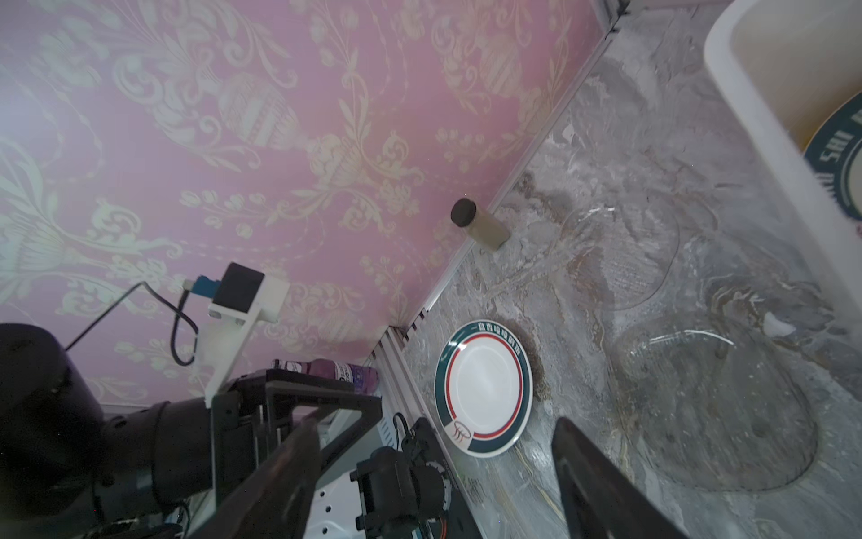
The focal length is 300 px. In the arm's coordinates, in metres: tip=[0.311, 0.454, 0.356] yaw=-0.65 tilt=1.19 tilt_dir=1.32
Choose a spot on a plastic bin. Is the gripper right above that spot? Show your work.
Plastic bin: pixel (782, 51)
Spot straight below the gripper: (665, 453)
Error right in the image ≈ 0.190 m
Error up in the image ≈ 0.246 m
Image right, in the arm's axes = (cos(yaw), sin(yaw)) = (cos(-0.65), sin(-0.65)) = (0.796, -0.605)
Image up, in the arm's axes = (-sin(yaw), cos(yaw)) = (0.605, 0.796)
Move = error right · image right + error up · image up = 0.190 · (0.796, -0.605) + 0.246 · (0.605, 0.796) = (0.300, 0.081) m
Goal = tip + move = (0.311, 0.454) + (0.300, 0.081) = (0.611, 0.535) m
Distance to move = √(0.300² + 0.081²) = 0.311 m
Lined up (within 0.02 m)? 0.311 ≥ 0.02, so no
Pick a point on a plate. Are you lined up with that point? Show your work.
Plate: pixel (483, 382)
Spot straight below the gripper: (665, 453)
Error right in the image ≈ -0.208 m
Error up in the image ≈ 0.094 m
Image right, in the arm's axes = (cos(yaw), sin(yaw)) = (cos(-0.65), sin(-0.65)) = (0.796, -0.605)
Image up, in the arm's axes = (-sin(yaw), cos(yaw)) = (0.605, 0.796)
Move = error right · image right + error up · image up = -0.208 · (0.796, -0.605) + 0.094 · (0.605, 0.796) = (-0.109, 0.201) m
Goal = tip + move = (0.311, 0.454) + (-0.109, 0.201) = (0.202, 0.655) m
Distance to move = √((-0.109)² + 0.201²) = 0.229 m
Lined up (within 0.02 m)? 0.229 ≥ 0.02, so no
